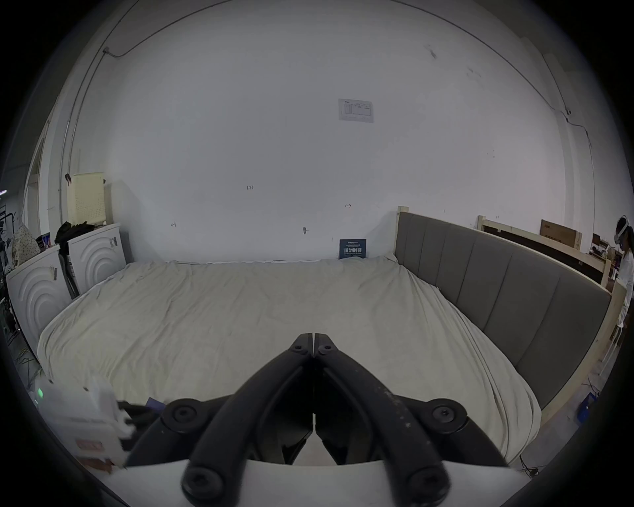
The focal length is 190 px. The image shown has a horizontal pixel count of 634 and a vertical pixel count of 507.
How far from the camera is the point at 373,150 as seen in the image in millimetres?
1037

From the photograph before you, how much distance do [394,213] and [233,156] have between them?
1.110 m

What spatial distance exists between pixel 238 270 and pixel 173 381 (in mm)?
731

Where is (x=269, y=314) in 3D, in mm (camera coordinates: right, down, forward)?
(-161, 205, 599)

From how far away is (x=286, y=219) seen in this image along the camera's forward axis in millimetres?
1147

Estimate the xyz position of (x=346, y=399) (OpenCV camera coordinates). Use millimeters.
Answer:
(11, 55, 56)

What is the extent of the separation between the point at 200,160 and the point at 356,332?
1321 mm

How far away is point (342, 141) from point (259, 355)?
116.6cm

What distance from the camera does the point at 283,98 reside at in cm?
90.3

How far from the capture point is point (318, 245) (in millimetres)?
1204

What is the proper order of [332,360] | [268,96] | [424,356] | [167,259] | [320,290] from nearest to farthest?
[332,360] → [424,356] → [320,290] → [268,96] → [167,259]

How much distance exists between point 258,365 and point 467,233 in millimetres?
748

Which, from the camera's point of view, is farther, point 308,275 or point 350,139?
point 350,139

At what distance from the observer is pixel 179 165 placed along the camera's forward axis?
0.981 metres

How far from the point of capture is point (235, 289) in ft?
2.488

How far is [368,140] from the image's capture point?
3.330ft

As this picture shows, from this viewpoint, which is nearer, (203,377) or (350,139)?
(203,377)

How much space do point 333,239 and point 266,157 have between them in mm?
668

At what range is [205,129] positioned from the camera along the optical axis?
0.921m

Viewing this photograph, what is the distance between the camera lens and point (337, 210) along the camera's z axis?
3.758 feet

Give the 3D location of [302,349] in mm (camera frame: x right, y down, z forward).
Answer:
(-8, 50, 89)

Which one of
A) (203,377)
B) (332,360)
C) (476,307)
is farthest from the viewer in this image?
(476,307)

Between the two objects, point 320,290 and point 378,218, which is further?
point 378,218
